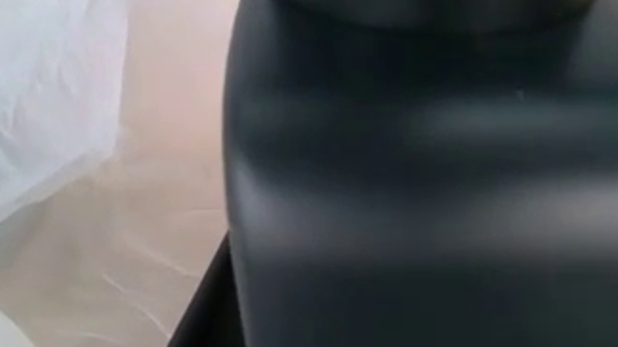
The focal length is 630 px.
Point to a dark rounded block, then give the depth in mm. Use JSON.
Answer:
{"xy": [458, 231], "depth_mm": 47}

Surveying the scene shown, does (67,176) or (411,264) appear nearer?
(411,264)

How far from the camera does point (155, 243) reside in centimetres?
17.6

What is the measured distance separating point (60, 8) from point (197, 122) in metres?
0.066

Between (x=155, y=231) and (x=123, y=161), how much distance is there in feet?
0.083

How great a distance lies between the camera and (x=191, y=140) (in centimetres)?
20.5

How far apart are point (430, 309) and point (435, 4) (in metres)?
0.025

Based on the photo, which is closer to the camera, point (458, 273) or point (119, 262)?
point (458, 273)

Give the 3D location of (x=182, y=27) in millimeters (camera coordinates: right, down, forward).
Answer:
(-40, -45, 204)

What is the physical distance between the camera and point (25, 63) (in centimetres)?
13.9

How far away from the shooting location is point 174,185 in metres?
0.193

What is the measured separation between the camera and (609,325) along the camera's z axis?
5.2 centimetres

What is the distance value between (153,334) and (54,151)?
52mm

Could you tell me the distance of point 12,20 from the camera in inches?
5.17

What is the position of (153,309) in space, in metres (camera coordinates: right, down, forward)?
(-0.040, 0.035, 0.159)

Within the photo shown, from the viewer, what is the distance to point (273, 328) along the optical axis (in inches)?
2.12

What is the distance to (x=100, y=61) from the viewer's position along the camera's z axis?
17.6 centimetres

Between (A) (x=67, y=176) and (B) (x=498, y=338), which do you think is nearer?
(B) (x=498, y=338)
